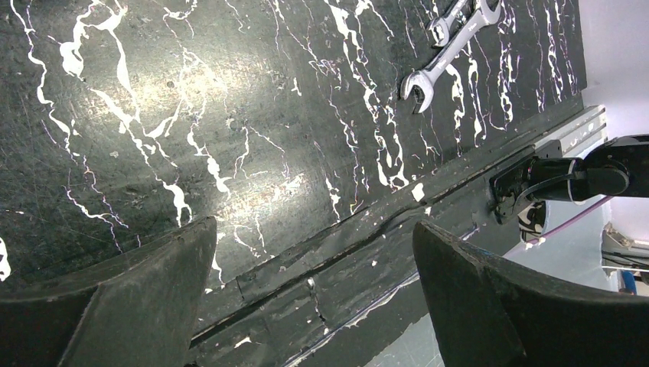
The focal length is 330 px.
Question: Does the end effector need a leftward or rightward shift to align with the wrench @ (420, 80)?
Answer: My answer: right.

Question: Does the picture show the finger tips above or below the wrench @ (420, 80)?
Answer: The finger tips appear below the wrench @ (420, 80) in the picture.

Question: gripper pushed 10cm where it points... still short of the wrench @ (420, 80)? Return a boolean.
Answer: true

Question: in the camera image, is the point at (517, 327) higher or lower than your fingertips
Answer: The point at (517, 327) is lower in the camera image.

